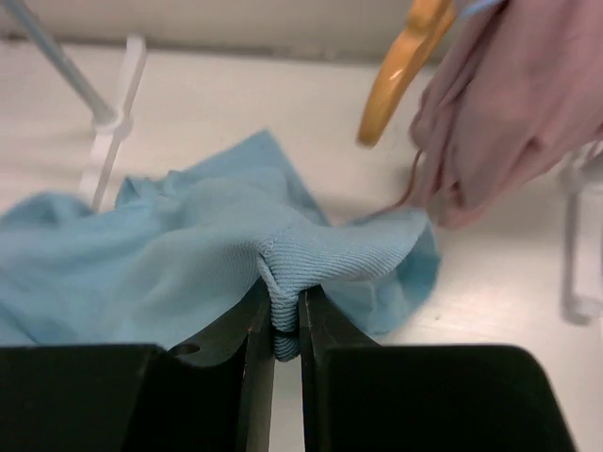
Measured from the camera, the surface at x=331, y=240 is 13.4 centimeters away.
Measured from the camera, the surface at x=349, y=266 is 12.8 centimeters away.
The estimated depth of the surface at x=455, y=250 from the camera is 46.8 centimeters.
